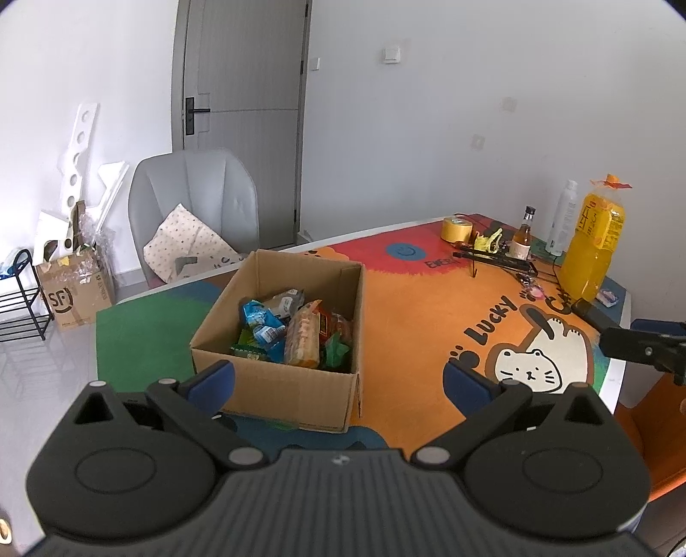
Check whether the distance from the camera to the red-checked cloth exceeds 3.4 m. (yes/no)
Can't see any red-checked cloth.
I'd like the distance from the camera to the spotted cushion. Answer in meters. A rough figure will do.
1.0
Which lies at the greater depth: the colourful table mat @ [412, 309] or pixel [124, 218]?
pixel [124, 218]
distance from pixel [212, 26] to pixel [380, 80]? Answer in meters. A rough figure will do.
1.1
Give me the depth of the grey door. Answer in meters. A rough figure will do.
1.6
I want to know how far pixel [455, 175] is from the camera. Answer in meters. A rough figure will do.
1.2
